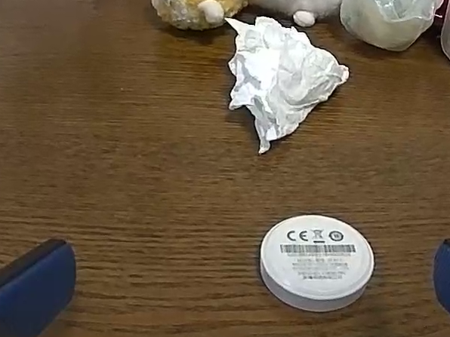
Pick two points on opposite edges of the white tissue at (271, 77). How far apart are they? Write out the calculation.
True size ≈ 5.2 cm
Edges: (235, 39), (307, 114)
Apparent size = √((307 − 235)² + (114 − 39)²) = 104 px
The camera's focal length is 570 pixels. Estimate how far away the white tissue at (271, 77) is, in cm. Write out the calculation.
Depth = focal length × true size / apparent size = 570 × 5.2 / 104 = 28.5 cm
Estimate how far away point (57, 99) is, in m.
0.29
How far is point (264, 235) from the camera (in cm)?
21.7
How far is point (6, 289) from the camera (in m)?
0.10
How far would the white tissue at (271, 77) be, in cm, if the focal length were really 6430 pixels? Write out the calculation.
Depth = focal length × true size / apparent size = 6430 × 5.2 / 104 = 321.5 cm
